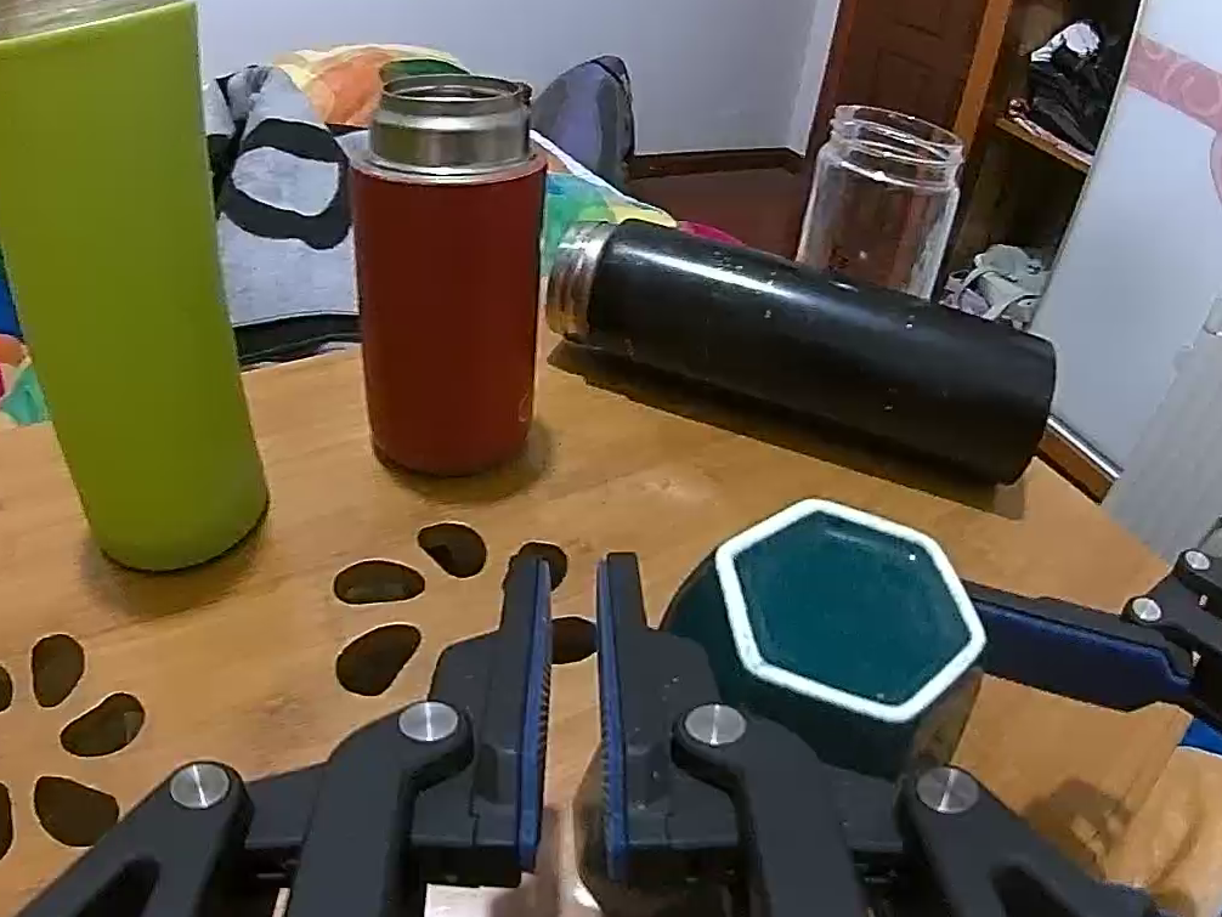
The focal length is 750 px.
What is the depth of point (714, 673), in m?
0.099
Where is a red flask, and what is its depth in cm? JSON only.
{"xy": [448, 286], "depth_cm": 21.3}
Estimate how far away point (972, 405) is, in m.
0.252
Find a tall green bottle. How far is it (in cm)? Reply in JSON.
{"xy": [120, 286], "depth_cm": 15.7}
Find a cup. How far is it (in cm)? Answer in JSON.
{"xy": [837, 638], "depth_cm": 10.1}
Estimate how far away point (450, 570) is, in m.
0.233
